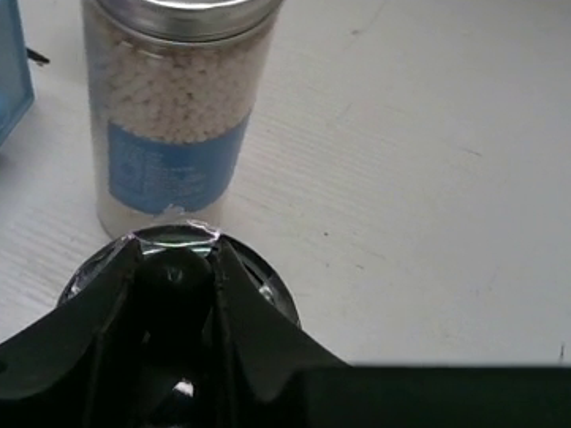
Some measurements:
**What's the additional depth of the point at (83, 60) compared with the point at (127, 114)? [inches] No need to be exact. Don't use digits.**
Five inches.

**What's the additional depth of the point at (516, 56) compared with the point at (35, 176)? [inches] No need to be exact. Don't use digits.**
Four inches.

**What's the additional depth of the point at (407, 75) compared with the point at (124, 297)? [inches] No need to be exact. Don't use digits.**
Ten inches.

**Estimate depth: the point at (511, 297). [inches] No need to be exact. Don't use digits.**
Twelve inches.

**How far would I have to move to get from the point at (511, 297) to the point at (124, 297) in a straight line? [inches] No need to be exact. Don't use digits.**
Ten inches.

